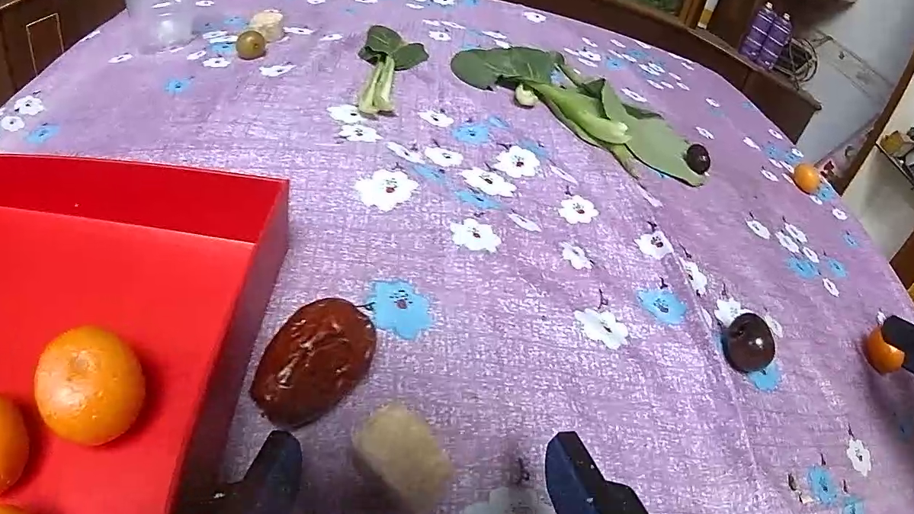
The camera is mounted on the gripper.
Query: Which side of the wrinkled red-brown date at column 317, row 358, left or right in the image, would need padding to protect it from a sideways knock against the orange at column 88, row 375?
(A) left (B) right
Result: (A) left
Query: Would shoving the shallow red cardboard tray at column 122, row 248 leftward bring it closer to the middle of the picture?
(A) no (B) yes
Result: (A) no
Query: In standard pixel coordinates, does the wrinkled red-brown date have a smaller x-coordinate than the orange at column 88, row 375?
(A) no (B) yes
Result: (A) no
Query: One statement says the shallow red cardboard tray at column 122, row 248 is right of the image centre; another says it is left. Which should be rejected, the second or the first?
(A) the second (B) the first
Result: (B) the first
